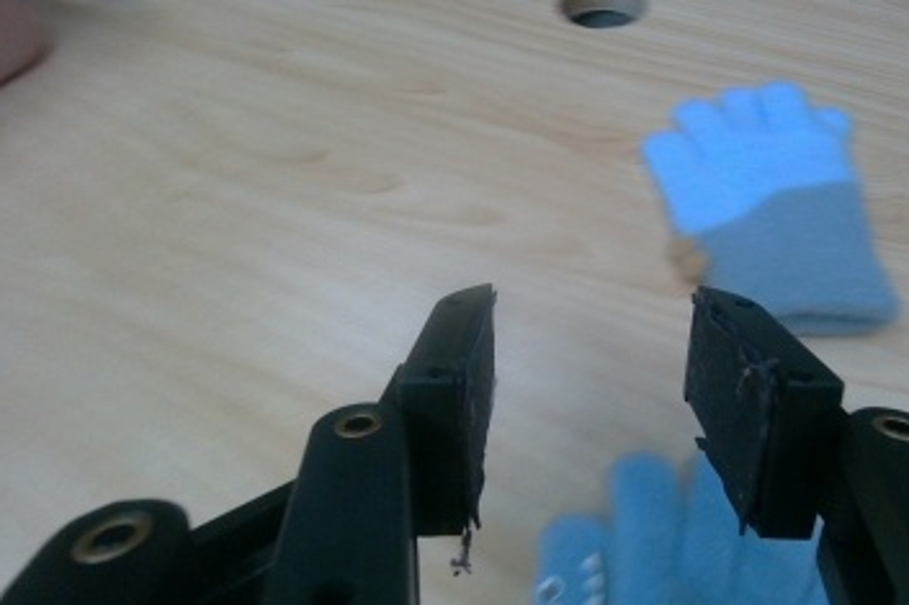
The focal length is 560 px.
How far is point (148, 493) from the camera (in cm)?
17.1
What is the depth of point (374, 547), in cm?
5.2
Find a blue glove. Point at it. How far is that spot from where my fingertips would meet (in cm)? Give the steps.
Where the fingertips would meet: pixel (581, 341), depth ≈ 11.2 cm
Blue glove: pixel (771, 204), depth ≈ 20.6 cm
Ahead = object depth - fingertip depth = 20.6 - 11.2 = 9.4 cm
Right of the fingertips ≈ 7.8 cm
Down from the fingertips ≈ -4.5 cm
Distance = √(ahead² + right² + down²) = √(9.4² + 7.8² + (-4.5)²) = 13.0 cm
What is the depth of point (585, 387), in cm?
18.4
